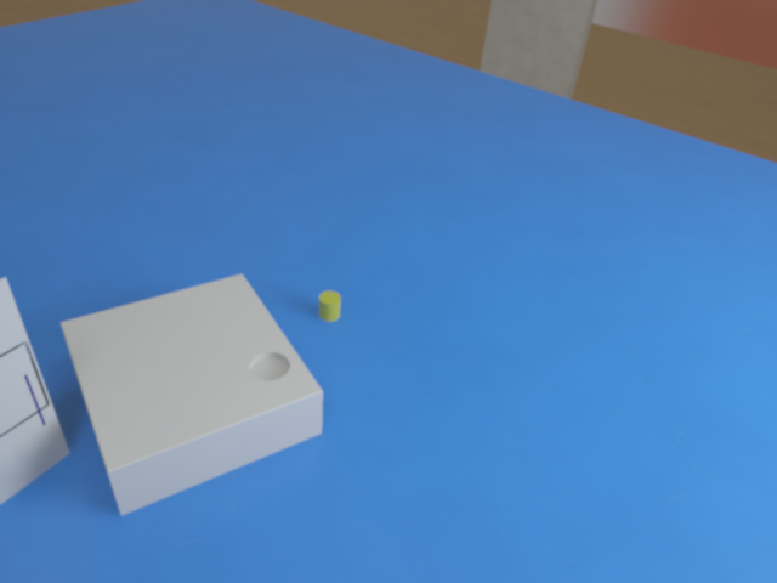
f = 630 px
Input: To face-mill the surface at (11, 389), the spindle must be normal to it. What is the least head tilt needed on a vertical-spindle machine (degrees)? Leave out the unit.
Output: 90
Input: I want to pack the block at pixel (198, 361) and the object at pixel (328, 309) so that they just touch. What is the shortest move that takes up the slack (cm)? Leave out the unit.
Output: 4.3
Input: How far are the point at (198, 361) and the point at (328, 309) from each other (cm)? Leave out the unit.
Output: 10.3
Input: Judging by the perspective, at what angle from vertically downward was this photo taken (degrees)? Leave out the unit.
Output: 52
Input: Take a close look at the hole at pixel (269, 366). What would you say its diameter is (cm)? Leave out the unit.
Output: 2.1
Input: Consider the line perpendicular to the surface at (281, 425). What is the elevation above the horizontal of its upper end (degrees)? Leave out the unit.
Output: 0
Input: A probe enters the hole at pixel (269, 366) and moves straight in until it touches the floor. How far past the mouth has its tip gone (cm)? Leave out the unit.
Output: 0.4
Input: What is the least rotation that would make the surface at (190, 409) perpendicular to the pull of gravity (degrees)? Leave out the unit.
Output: 0
